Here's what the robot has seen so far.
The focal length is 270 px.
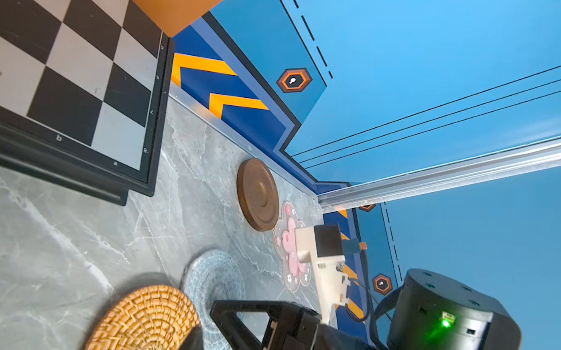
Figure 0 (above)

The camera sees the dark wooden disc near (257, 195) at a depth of 41 cm.
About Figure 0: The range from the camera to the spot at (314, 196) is 73 cm.
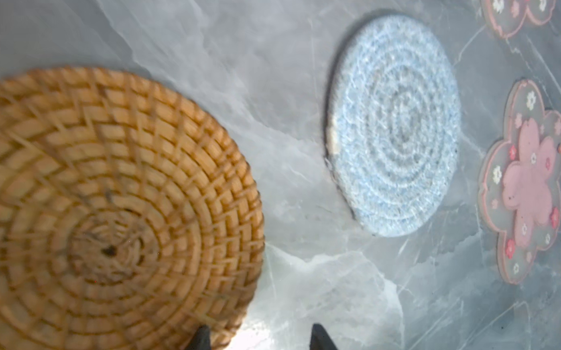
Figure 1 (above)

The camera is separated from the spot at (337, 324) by 14 cm.
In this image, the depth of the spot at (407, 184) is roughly 16 cm.
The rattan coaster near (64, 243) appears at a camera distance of 7 cm.
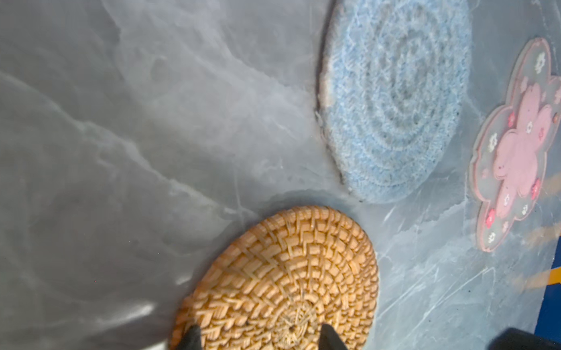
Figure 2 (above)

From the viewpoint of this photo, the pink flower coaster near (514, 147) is 23 cm away.
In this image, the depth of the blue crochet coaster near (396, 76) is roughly 13 cm.
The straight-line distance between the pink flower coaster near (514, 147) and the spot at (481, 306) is 15 cm.
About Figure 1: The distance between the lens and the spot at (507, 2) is 22 cm.
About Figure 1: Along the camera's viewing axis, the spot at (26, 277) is 7 cm out.
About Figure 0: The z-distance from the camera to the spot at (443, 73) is 39 cm.
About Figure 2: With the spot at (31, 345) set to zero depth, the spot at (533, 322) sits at 34 cm.
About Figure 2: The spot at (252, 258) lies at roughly 10 cm from the camera.
